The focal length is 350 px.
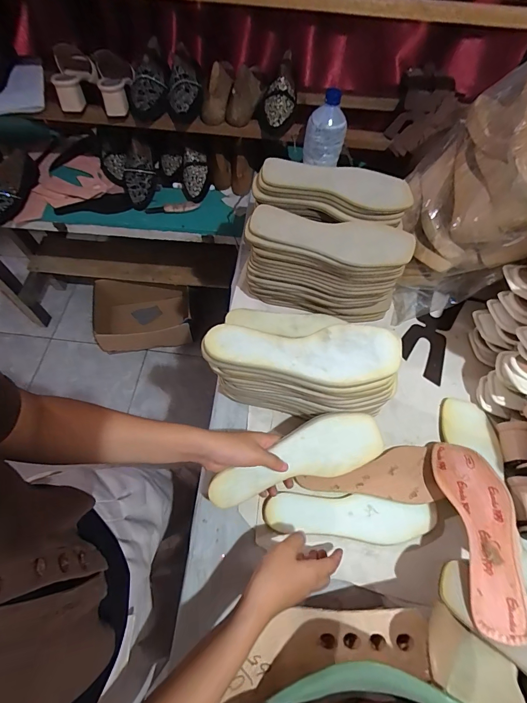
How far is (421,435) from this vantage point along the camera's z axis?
1.851 ft

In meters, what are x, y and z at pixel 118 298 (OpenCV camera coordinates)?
(-0.592, -0.214, 1.437)

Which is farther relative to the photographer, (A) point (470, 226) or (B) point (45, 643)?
(A) point (470, 226)

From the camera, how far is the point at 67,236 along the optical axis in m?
1.385

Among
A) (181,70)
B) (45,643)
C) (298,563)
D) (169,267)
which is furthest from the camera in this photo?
(169,267)

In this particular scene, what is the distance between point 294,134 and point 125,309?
3.156ft

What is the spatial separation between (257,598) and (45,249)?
1452 mm

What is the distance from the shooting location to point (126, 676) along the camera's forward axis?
41.0 cm

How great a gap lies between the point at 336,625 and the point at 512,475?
12.91 inches

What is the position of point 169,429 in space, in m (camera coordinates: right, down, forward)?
(-0.112, 0.092, 0.417)

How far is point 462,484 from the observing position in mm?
472

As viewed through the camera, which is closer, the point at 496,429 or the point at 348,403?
the point at 348,403

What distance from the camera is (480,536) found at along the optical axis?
422 millimetres

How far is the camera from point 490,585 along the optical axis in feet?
1.273

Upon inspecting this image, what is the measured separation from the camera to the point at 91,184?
97.5cm

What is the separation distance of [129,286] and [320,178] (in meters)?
1.052

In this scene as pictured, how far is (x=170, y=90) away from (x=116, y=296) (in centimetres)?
83.7

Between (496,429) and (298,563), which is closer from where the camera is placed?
(298,563)

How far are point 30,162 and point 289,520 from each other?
112.4cm

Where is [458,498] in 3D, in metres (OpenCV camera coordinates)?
(0.254, 0.191, 0.459)

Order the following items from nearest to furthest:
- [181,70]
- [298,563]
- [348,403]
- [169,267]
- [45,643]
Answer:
[45,643]
[298,563]
[348,403]
[181,70]
[169,267]

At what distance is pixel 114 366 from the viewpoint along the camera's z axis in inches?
54.21

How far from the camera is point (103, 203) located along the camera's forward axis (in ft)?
3.149
